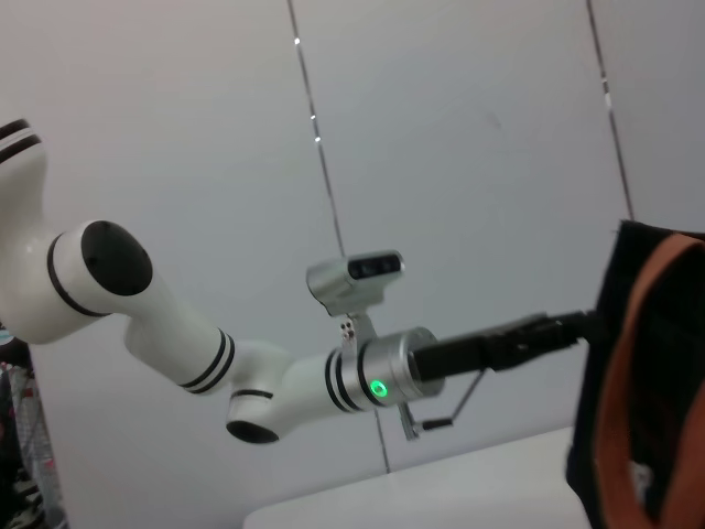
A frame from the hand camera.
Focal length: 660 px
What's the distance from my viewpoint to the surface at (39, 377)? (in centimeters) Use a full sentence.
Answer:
The surface at (39, 377) appears at a camera distance of 86.4 cm.
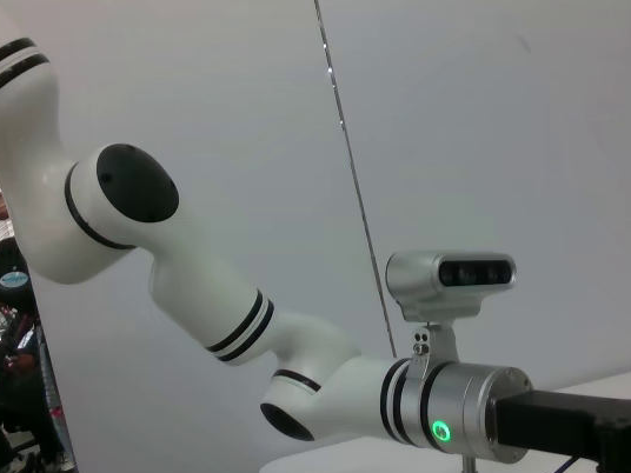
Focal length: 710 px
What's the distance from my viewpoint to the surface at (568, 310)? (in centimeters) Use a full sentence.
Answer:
The surface at (568, 310) appears at a camera distance of 90.3 cm.
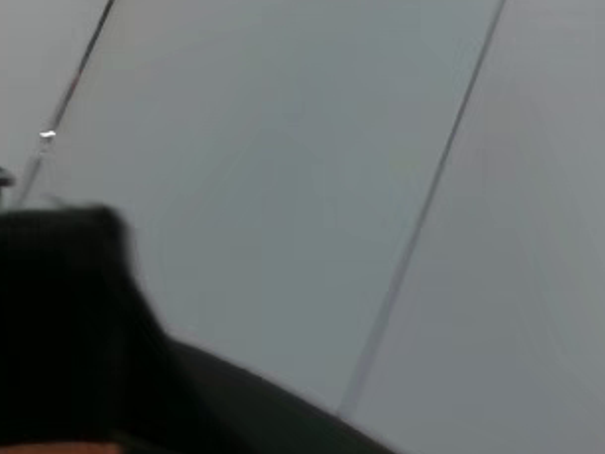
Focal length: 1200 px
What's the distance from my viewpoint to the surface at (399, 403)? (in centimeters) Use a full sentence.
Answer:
The surface at (399, 403) appears at a camera distance of 70.0 cm.
